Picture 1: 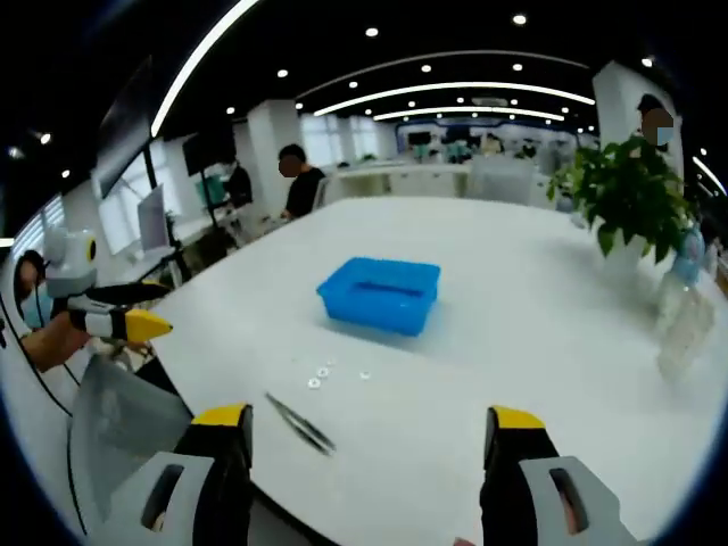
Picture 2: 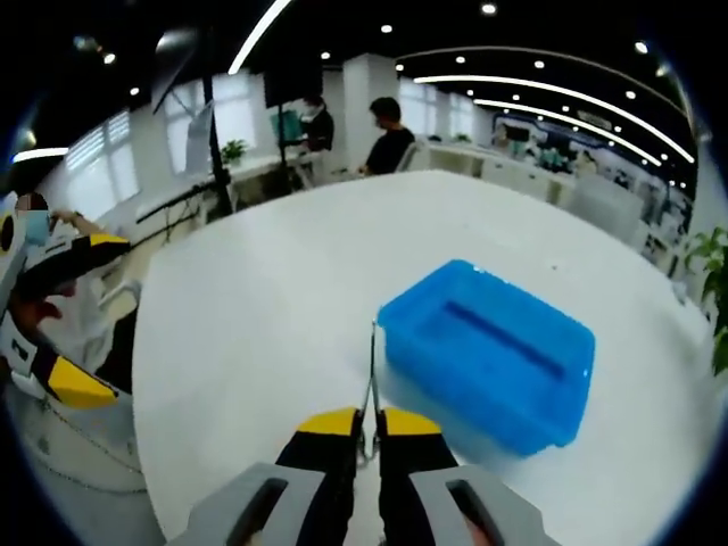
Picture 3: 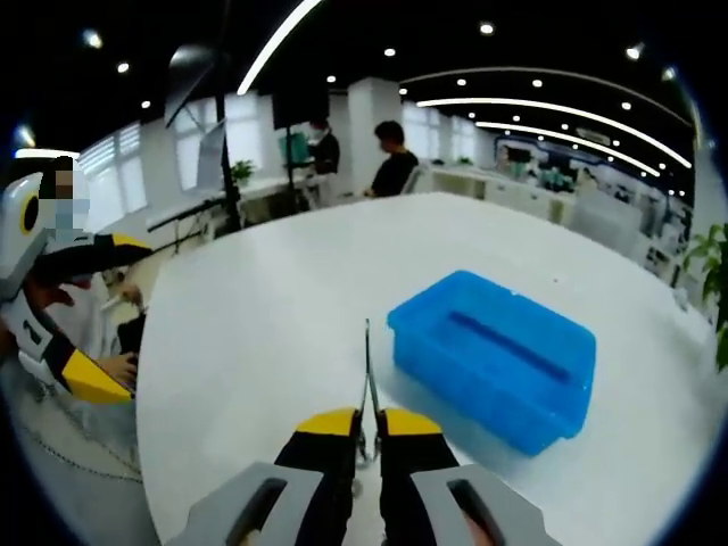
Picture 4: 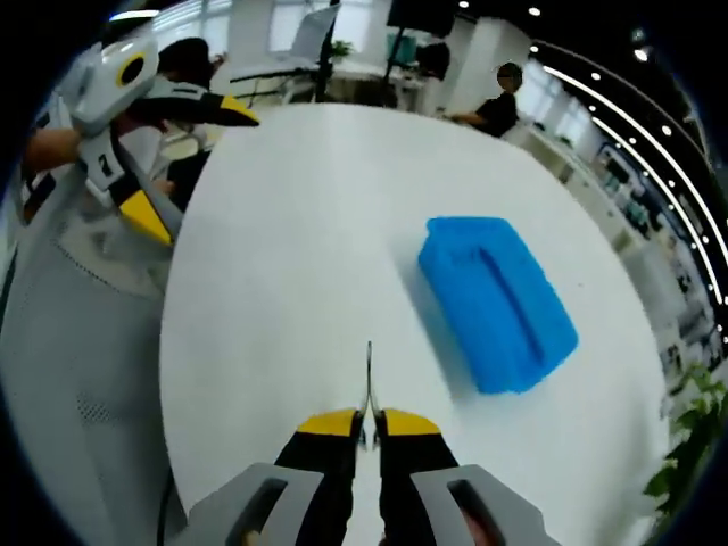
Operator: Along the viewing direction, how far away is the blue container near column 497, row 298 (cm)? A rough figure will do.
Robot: 25 cm.
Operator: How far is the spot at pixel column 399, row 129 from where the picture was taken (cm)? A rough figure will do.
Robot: 49 cm.
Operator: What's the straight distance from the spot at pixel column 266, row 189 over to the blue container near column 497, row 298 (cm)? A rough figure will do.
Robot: 31 cm.
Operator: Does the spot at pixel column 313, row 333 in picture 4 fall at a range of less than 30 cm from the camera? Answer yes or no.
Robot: Yes.
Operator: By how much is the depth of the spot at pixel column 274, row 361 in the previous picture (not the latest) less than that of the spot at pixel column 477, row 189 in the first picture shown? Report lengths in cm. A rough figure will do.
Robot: 116 cm.
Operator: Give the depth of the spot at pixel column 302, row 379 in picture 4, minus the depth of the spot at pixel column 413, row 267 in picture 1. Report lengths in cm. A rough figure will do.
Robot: -23 cm.
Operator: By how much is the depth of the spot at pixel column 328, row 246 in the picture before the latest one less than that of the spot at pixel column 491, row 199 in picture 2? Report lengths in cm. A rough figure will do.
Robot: 16 cm.
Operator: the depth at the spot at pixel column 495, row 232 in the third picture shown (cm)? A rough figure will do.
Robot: 54 cm.
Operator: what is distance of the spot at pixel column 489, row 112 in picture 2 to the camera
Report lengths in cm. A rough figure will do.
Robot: 436 cm.
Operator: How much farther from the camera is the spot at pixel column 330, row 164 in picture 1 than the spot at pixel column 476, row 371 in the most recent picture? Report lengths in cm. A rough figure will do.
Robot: 502 cm.
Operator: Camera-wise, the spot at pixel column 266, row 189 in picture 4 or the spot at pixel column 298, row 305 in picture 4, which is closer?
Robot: The spot at pixel column 298, row 305 in picture 4.
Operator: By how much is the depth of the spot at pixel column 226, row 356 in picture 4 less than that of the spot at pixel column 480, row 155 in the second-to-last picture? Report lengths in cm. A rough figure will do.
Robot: 486 cm.
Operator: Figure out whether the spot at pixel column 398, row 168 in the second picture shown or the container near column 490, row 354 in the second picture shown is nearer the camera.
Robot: The container near column 490, row 354 in the second picture shown.
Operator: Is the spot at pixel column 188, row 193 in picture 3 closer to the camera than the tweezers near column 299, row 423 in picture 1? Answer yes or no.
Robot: No.
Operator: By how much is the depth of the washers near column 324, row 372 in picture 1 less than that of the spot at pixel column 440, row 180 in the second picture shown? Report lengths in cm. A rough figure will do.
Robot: 51 cm.
